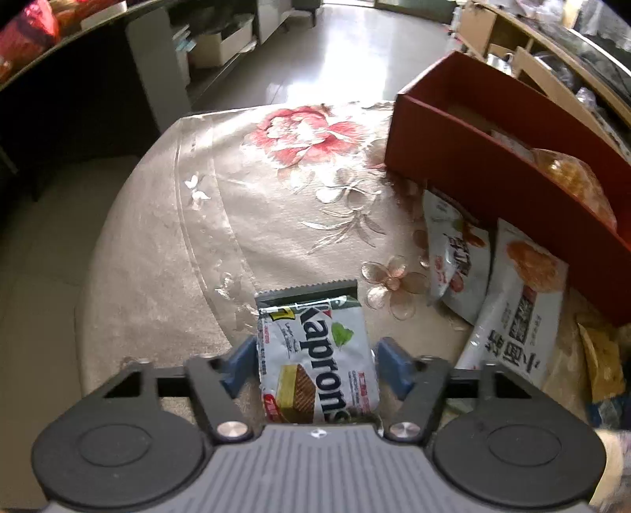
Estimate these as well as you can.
**Question:** Is the gap between the camera and the surface at (363, 136) smaller than 20 centimeters? (Y/N)
**Answer:** N.

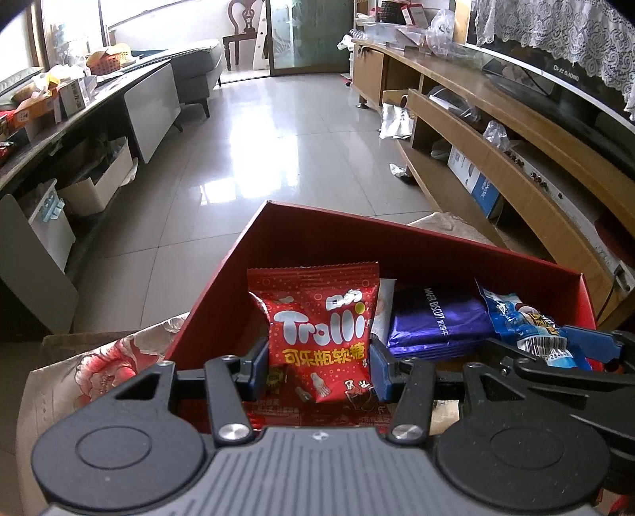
**Question:** Is the gap between the camera and the surface at (228, 187) smaller than 50 centimeters? (Y/N)
**Answer:** N.

